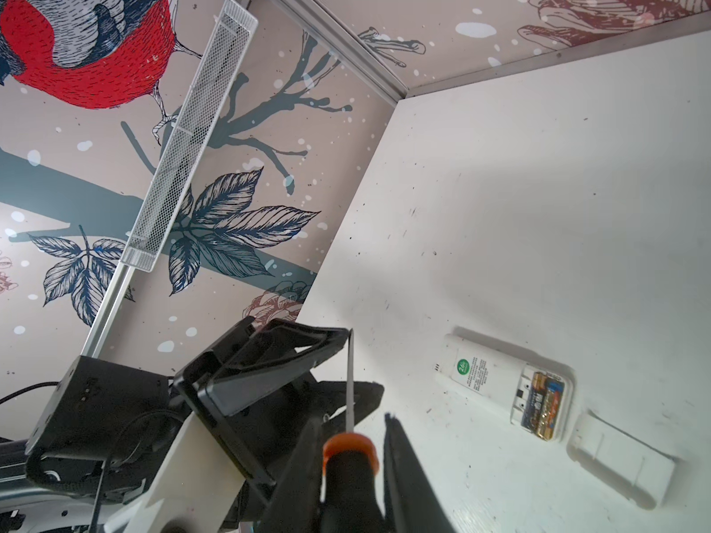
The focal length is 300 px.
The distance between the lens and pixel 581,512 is 22.3 centimetres.
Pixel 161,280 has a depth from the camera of 65.3 centimetres.
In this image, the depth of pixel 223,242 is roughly 67.9 centimetres.
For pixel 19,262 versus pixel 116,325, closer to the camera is pixel 19,262.
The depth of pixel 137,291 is 64.1 centimetres.
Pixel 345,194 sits 75.7 centimetres from the camera.
